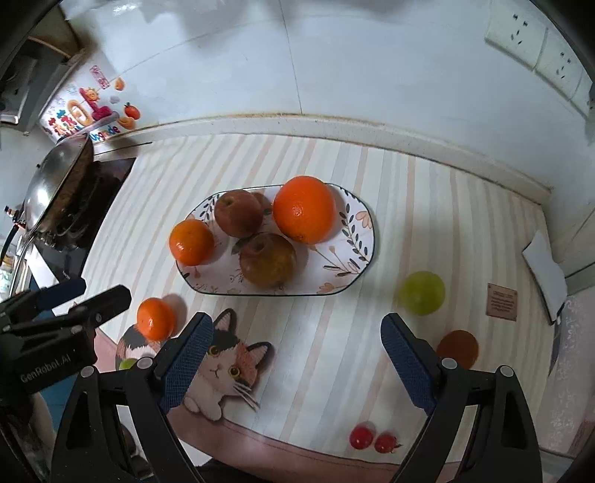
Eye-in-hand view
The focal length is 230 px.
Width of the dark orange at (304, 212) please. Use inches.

2.9 in

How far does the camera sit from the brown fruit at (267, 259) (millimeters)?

242 mm

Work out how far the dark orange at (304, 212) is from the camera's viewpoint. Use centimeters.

24.4 cm

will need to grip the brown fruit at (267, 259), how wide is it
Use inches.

2.5 in

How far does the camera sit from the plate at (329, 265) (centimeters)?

28.7 cm

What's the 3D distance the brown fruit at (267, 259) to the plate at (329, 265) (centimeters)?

8.5 cm

